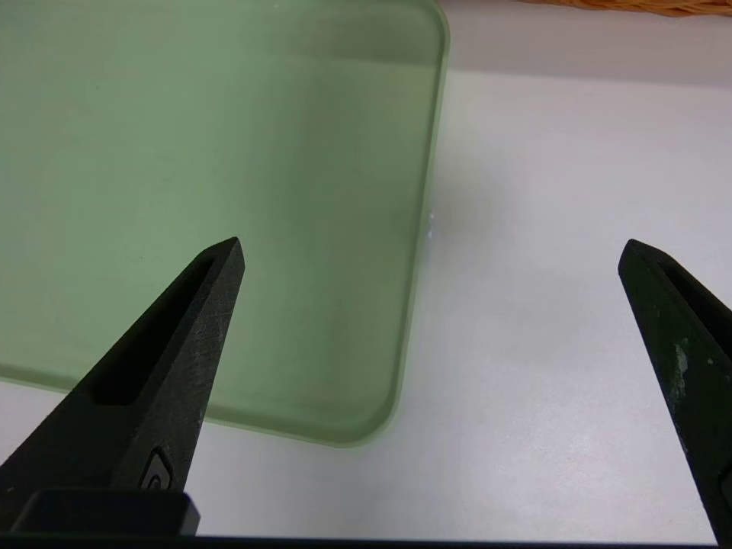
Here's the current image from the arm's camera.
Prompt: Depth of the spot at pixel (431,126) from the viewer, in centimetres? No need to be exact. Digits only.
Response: 29

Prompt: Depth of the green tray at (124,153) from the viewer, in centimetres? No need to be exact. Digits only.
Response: 33

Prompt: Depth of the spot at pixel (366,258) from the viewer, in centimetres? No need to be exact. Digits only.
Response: 30

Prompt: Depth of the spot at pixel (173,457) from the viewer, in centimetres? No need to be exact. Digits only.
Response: 8

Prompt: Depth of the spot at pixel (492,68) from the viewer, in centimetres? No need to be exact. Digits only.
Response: 29

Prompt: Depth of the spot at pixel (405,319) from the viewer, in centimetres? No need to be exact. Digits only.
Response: 29

